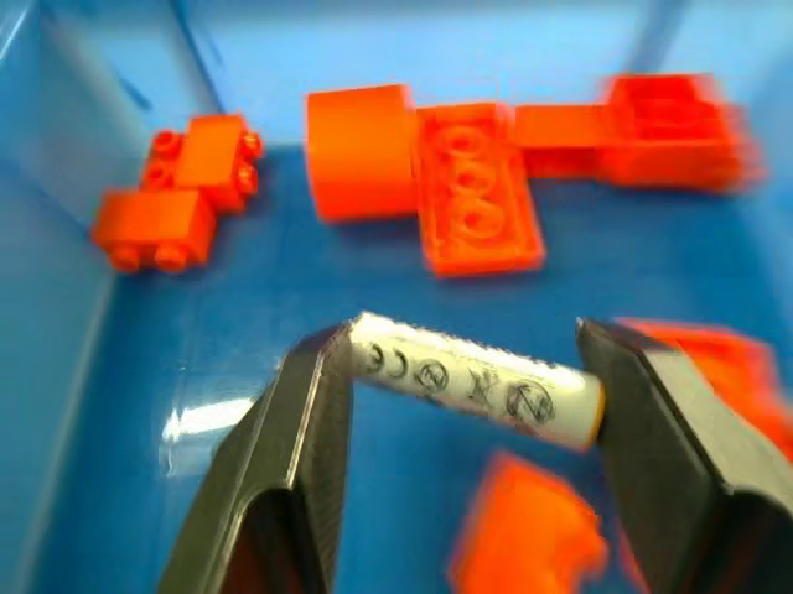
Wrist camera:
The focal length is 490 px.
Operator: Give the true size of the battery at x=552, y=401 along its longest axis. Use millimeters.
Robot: Approximately 49 mm
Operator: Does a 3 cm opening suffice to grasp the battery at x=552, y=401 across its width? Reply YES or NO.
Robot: YES
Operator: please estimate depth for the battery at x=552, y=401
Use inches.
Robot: Approximately 3.5 in
